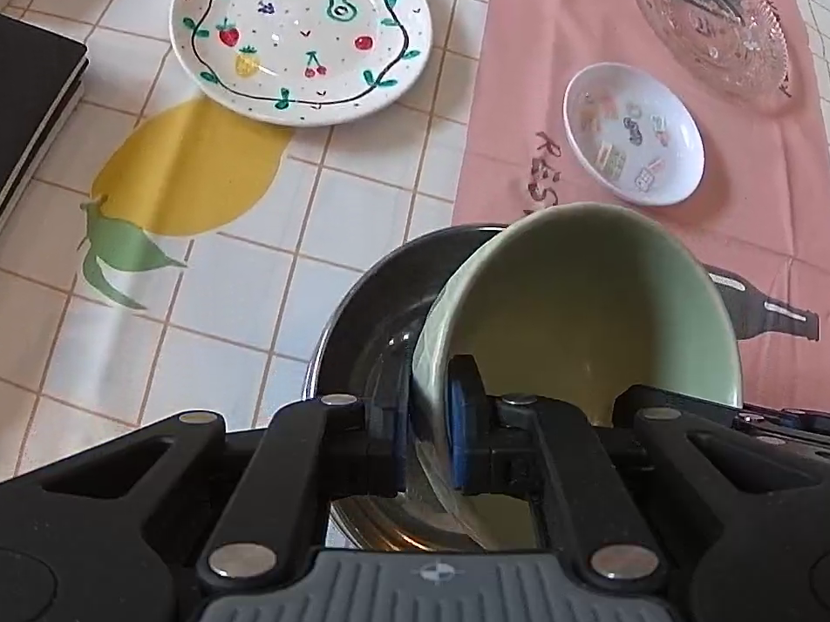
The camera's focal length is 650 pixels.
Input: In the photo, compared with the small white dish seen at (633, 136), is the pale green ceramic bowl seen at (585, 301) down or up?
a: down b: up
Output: a
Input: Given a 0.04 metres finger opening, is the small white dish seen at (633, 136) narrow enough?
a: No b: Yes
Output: a
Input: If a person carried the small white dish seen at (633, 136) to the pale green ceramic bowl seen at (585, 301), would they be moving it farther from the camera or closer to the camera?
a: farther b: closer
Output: b
